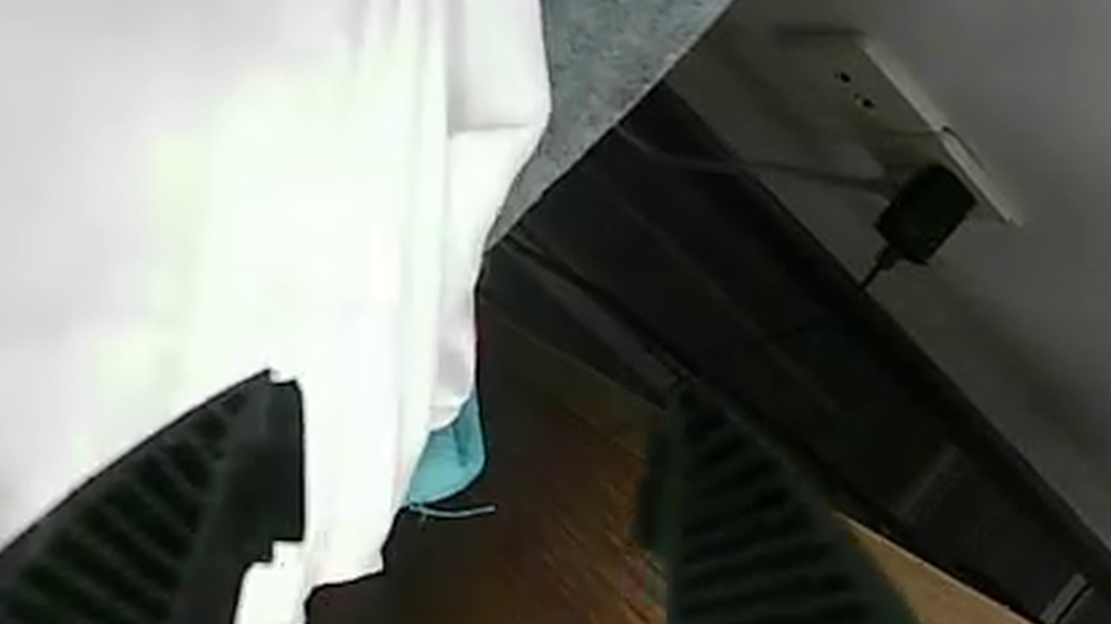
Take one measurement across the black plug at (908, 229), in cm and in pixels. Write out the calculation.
Physical size: about 4.5 cm
Edges: (885, 209), (935, 253)
Size in the image = sqrt((935 - 885)^2 + (253 - 209)^2) = 67 px
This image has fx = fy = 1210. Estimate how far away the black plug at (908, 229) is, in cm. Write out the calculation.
Depth = focal length * physical size / size in the image = 1210 * 4.5 / 67 = 81.3 cm
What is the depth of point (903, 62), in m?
0.793
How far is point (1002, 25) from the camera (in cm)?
69.5
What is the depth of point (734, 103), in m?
1.005
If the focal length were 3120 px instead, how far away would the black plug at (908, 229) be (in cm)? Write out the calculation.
Depth = focal length * physical size / size in the image = 3120 * 4.5 / 67 = 209.6 cm
